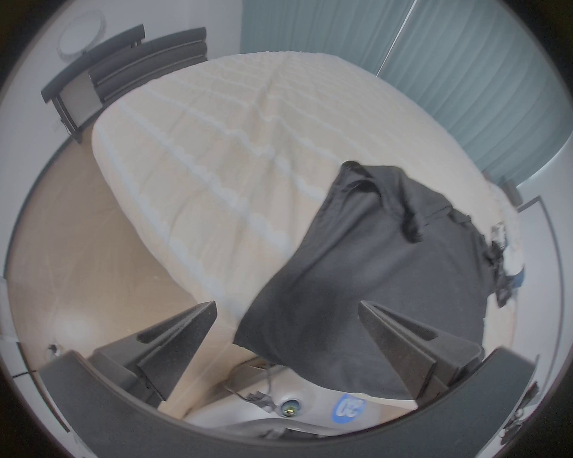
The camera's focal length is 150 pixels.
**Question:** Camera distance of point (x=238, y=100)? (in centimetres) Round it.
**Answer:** 23

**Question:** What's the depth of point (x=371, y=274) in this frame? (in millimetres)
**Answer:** 157

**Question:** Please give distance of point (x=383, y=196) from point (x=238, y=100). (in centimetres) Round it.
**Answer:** 30

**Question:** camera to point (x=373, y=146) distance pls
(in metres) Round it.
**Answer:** 0.25

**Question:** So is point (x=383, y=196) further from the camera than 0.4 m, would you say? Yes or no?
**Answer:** no

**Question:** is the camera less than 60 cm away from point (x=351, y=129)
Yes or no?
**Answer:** yes

